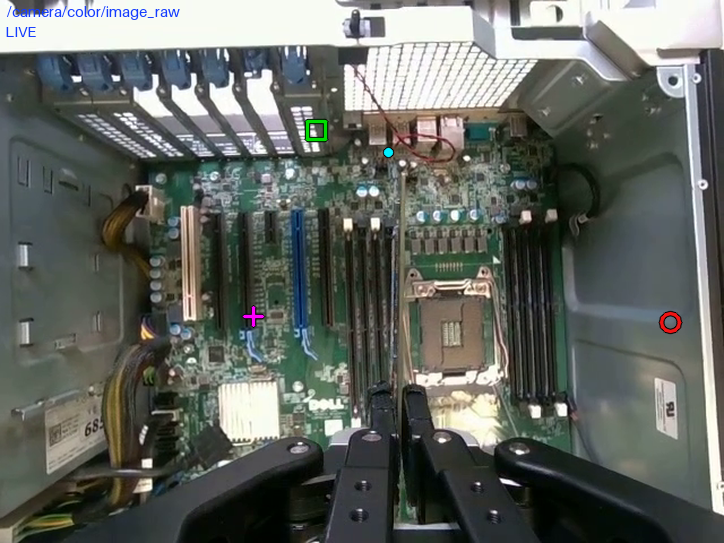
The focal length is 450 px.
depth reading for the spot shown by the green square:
11.5 inches.
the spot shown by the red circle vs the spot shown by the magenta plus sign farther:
The spot shown by the magenta plus sign.
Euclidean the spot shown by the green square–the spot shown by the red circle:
9.2 inches.
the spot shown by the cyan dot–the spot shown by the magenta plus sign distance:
6.4 inches.
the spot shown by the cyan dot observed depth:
13.6 inches.
